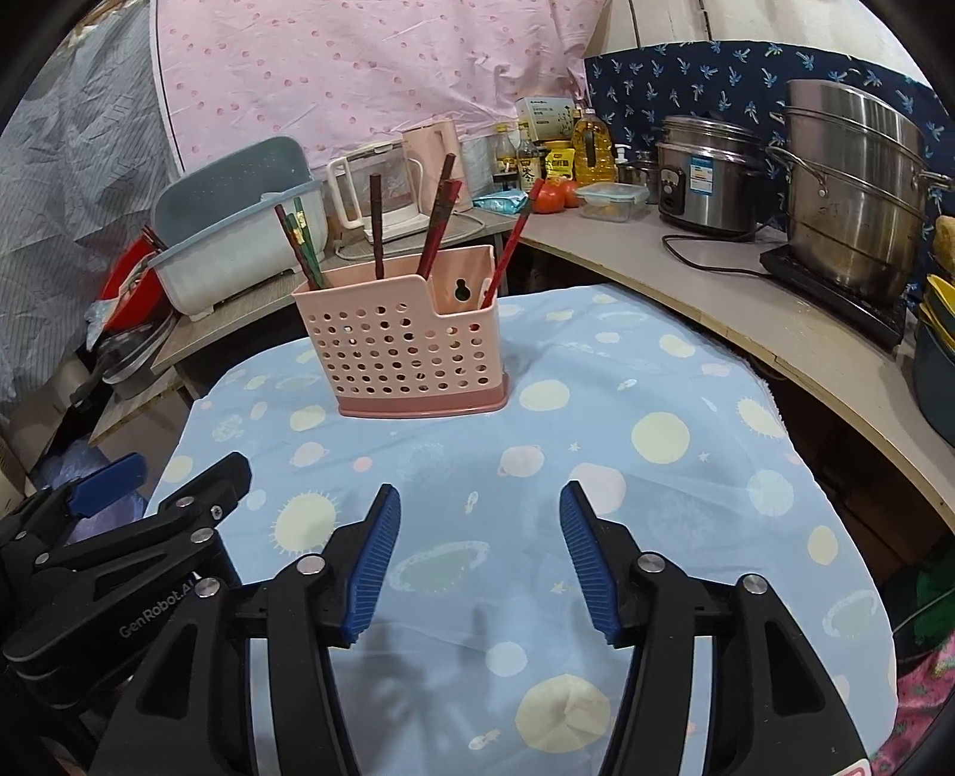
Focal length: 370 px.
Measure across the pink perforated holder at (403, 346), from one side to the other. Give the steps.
Physical span ≈ 16.1 cm
Edges: (391, 258), (409, 417)
Span in the image = √((409 - 391)² + (417 - 258)²) = 160 px
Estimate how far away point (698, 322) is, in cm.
44.7
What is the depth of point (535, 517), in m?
0.263
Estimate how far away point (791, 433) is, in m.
0.326
